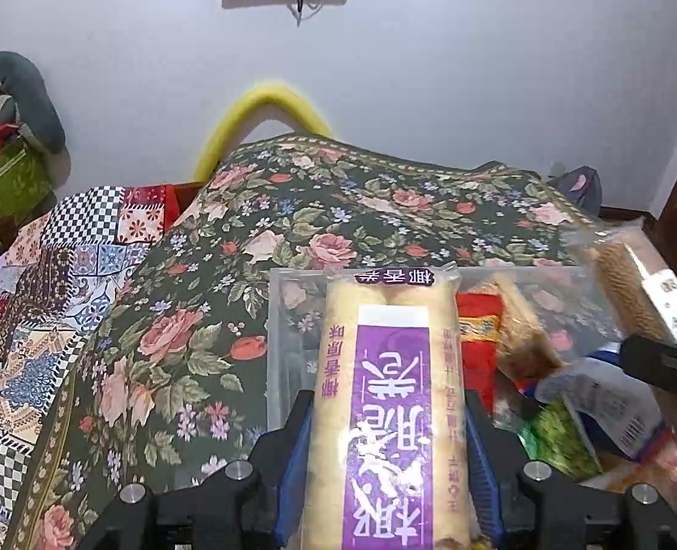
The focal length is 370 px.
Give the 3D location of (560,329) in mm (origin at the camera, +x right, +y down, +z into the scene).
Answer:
(196, 46, 285)

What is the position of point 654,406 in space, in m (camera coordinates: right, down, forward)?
(0.168, 0.068, 0.136)

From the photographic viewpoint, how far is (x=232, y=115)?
1.230 m

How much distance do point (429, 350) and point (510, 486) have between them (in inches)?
1.91

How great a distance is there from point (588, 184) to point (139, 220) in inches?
61.18

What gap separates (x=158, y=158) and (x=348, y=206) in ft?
3.913

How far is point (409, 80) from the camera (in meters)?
1.223

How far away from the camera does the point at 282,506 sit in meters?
0.068

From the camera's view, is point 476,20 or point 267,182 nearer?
point 267,182

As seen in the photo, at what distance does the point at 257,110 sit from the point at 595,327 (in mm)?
1279

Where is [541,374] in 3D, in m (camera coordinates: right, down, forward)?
(0.130, 0.064, 0.208)

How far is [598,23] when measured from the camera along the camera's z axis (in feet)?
3.283

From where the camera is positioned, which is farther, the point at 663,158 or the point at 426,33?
the point at 663,158

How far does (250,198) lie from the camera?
44.2 cm

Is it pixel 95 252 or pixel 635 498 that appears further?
pixel 95 252

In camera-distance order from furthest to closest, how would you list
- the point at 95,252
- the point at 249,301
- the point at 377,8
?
the point at 377,8 → the point at 95,252 → the point at 249,301

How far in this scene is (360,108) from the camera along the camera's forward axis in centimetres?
128.5

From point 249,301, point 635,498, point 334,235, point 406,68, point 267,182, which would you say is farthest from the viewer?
point 406,68

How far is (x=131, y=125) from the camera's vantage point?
3.899 feet

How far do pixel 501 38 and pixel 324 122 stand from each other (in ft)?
2.476

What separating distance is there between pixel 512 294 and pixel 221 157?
52.52 inches

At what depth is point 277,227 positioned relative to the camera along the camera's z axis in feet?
1.264

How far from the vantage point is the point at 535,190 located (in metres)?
0.536
